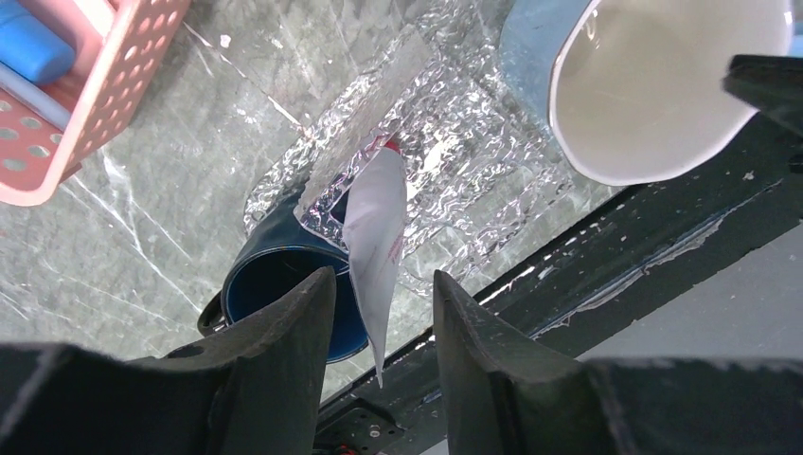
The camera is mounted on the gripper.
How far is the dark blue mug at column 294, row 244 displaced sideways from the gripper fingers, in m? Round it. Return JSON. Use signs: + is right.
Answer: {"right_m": -0.05}
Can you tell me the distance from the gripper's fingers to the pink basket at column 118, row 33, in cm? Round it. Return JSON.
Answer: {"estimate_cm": 14}
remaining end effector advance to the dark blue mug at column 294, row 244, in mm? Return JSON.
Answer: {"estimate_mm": 42}
